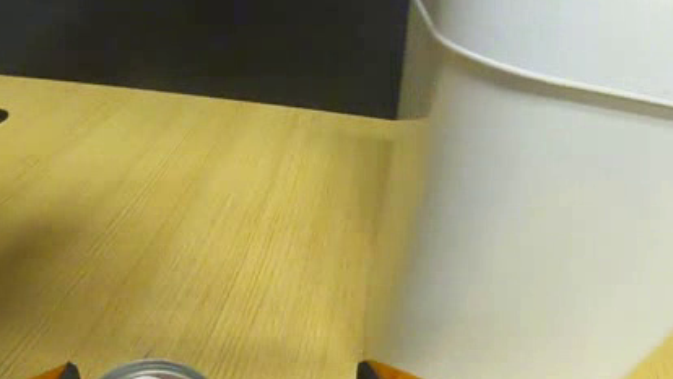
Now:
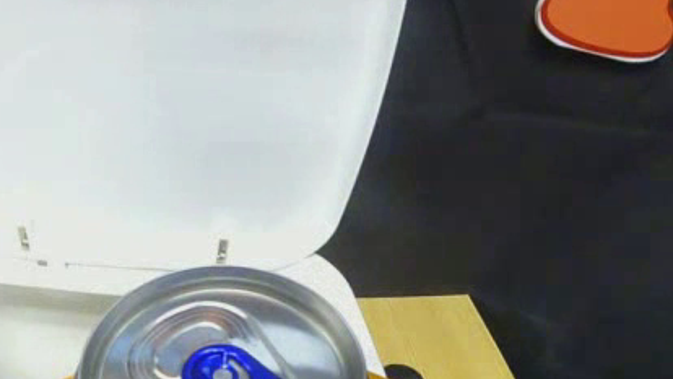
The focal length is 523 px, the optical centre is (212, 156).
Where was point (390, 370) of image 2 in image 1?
hidden
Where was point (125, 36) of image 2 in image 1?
out of view
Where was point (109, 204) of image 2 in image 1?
out of view
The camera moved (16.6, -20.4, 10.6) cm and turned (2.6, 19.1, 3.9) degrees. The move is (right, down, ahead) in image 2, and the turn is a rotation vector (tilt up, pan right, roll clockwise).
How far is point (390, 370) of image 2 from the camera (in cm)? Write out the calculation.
Match in image 1: hidden, so can't triangulate
Estimated depth: about 47.3 cm
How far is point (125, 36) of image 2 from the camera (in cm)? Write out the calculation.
Match in image 1: out of view, so can't triangulate
Estimated depth: about 17.0 cm
